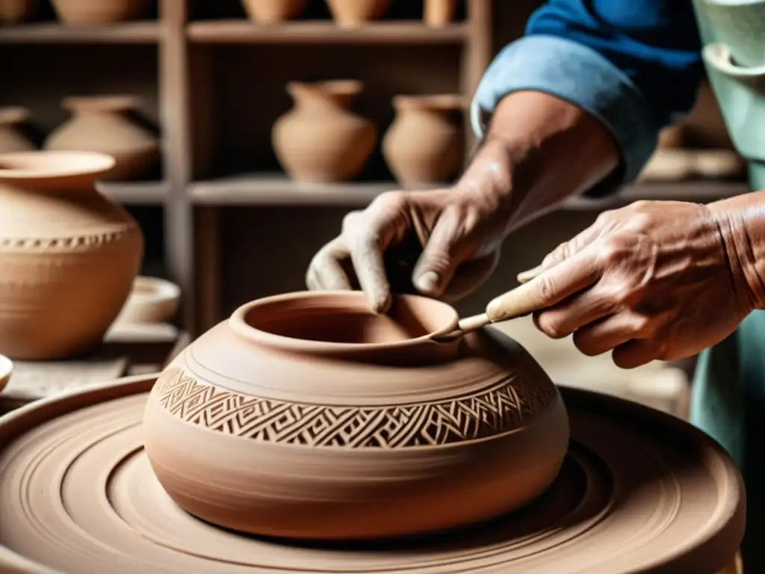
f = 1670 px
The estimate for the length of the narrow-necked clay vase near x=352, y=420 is 0.29 metres.
